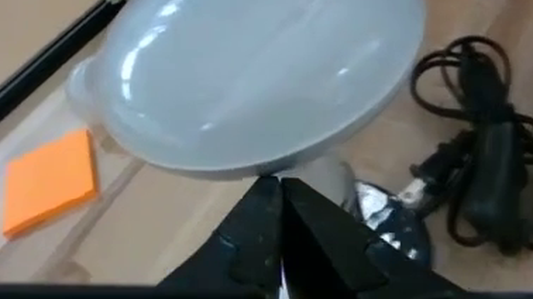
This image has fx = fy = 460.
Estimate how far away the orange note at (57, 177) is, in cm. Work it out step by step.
Actual size: about 7.6 cm
Endpoints: (3, 203), (92, 161)
Size in pixels = sqrt((92 - 3)^2 + (203 - 161)^2) = 98 px
Distance from the camera = focal length * actual size / size in pixels = 460 * 7.6 / 98 = 35.7 cm
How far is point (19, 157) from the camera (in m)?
0.40
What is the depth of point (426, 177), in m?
0.25
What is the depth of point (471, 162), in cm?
23.6
